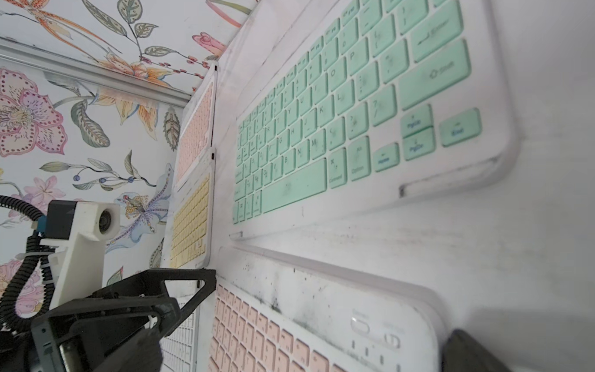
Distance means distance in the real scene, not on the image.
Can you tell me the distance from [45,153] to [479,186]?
31.61 inches

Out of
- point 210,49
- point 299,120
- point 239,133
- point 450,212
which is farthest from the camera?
point 210,49

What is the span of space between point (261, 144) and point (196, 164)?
25.0cm

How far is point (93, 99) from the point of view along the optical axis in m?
0.672

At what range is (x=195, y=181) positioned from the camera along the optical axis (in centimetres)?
45.0

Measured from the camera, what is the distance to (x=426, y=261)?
0.110 m

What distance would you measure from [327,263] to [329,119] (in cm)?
7.7

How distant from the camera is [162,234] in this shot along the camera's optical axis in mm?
744

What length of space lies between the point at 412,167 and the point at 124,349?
0.114m

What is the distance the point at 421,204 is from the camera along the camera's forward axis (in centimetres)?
11.6

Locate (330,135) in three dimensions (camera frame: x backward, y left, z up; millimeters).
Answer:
(-169, -19, 27)

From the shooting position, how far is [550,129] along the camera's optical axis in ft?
0.271

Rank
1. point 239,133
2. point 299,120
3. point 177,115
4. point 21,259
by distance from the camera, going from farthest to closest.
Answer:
point 177,115 → point 21,259 → point 239,133 → point 299,120

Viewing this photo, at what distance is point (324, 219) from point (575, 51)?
0.380 ft

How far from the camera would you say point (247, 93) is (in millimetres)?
308

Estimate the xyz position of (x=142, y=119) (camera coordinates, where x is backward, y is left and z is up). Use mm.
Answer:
(-723, 383, 152)

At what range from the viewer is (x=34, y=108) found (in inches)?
24.34

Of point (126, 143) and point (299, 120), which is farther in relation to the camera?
point (126, 143)

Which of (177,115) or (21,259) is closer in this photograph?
(21,259)

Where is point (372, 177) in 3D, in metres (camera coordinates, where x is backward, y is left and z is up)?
(-0.137, -0.035, 0.004)

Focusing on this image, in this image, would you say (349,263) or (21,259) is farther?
(21,259)

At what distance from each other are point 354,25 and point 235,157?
0.198 m

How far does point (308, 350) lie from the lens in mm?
154
